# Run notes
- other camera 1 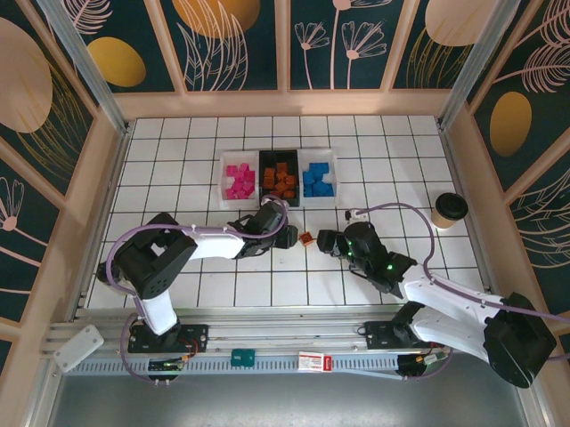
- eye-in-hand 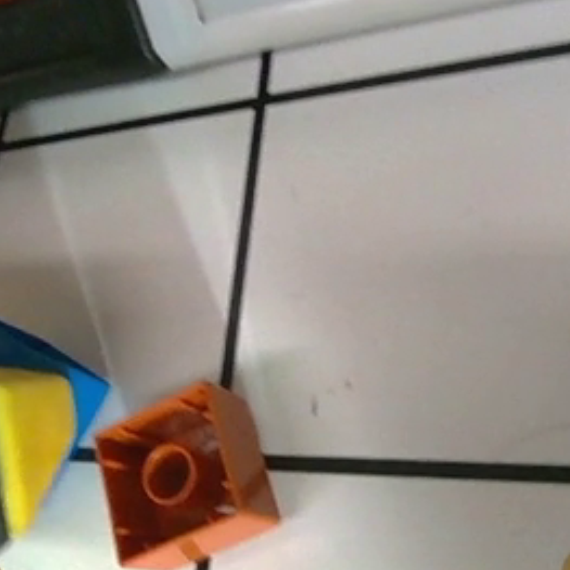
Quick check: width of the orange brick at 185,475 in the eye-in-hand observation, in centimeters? 3.6
